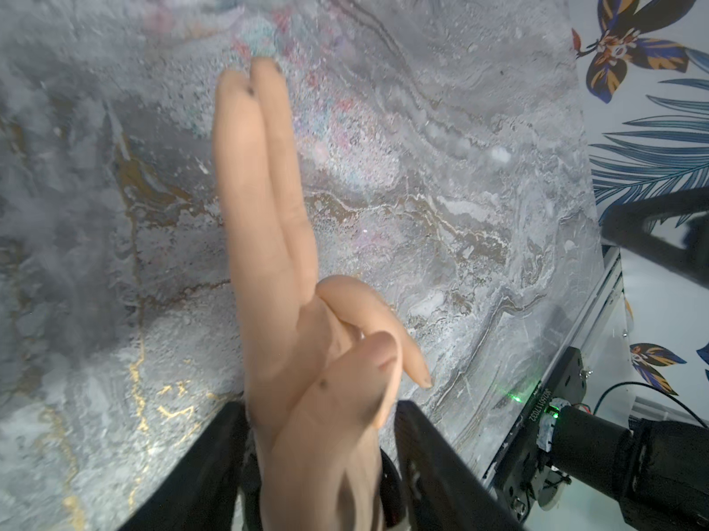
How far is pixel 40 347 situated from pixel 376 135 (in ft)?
0.62

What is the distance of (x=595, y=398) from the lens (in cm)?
47.8

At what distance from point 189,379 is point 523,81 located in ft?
1.18

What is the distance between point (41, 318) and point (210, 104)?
10.4 cm

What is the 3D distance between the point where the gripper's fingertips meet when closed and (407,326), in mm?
133

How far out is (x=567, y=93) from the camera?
1.177 ft

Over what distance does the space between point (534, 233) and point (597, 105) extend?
24.7cm

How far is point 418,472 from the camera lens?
0.271ft

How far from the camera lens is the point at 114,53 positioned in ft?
0.33

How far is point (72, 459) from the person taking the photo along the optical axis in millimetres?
107

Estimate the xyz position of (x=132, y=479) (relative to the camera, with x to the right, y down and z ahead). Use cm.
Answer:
(-9.4, 8.5, 12.0)

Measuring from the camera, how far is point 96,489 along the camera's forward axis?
113mm

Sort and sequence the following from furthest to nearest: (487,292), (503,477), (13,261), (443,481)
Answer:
(503,477) > (487,292) > (13,261) > (443,481)

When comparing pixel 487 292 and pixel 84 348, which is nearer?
pixel 84 348

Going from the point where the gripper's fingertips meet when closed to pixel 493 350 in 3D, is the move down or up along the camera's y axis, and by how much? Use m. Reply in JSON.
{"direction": "down", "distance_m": 0.027}

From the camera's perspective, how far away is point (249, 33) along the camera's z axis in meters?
0.13

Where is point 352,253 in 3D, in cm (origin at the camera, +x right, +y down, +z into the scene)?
(-0.2, -0.8, 18.3)

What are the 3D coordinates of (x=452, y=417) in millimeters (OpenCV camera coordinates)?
(79, 117, 263)

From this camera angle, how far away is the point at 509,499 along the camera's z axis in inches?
12.28

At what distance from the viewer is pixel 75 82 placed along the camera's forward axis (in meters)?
0.10

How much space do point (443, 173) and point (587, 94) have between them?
1.167 ft

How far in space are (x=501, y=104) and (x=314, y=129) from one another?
7.97 inches

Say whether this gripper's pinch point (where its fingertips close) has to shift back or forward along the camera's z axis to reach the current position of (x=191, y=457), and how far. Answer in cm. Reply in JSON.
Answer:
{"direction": "back", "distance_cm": 2.8}

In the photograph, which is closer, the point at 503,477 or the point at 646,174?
the point at 503,477

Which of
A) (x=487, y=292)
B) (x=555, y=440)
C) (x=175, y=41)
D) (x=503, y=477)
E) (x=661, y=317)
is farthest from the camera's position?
(x=661, y=317)

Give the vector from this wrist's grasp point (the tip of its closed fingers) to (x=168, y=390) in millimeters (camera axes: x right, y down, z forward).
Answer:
(-72, 6, 29)
